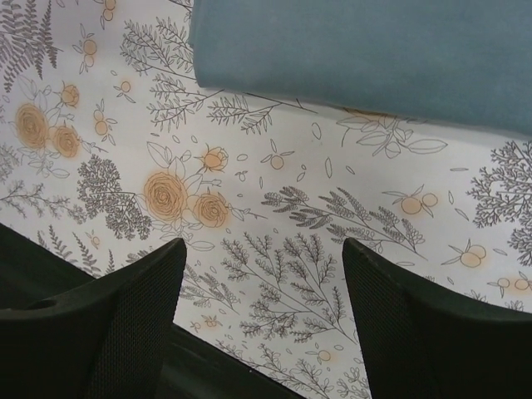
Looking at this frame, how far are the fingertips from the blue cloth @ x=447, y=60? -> The gap is 0.126 meters.
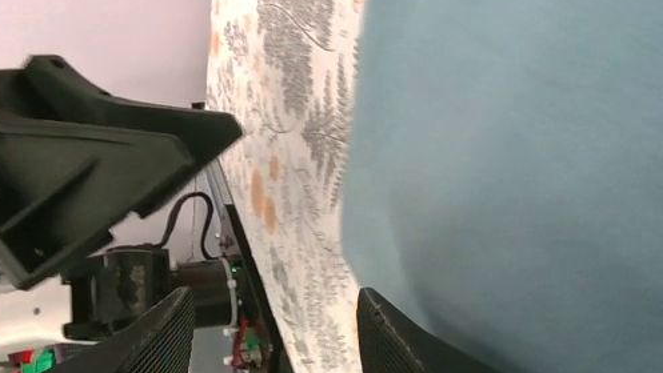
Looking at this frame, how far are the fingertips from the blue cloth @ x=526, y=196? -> The gap is 0.071 meters.
